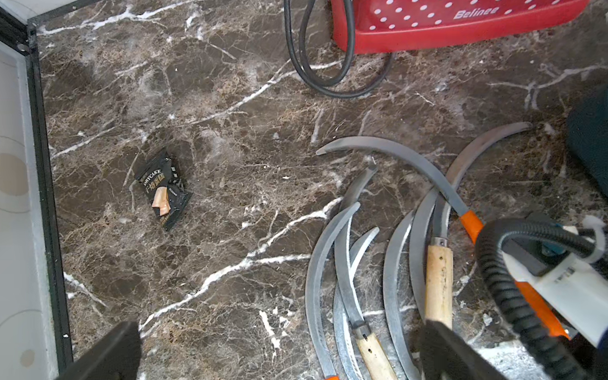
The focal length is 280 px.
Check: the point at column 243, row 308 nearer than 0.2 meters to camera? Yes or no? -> No.
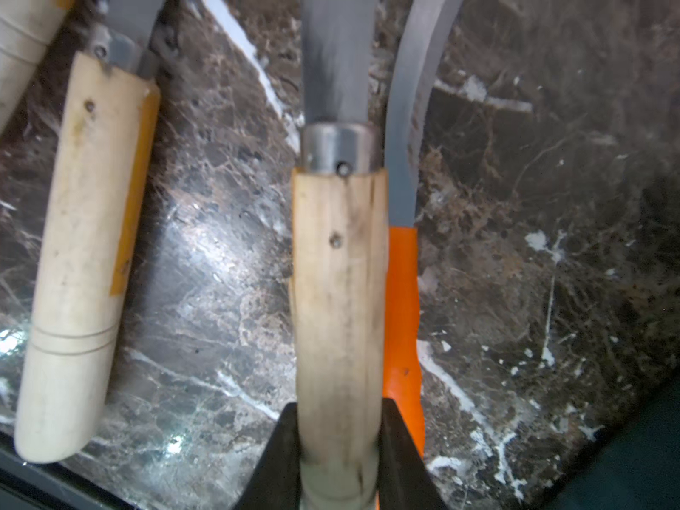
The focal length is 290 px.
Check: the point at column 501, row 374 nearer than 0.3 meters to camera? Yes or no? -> Yes.
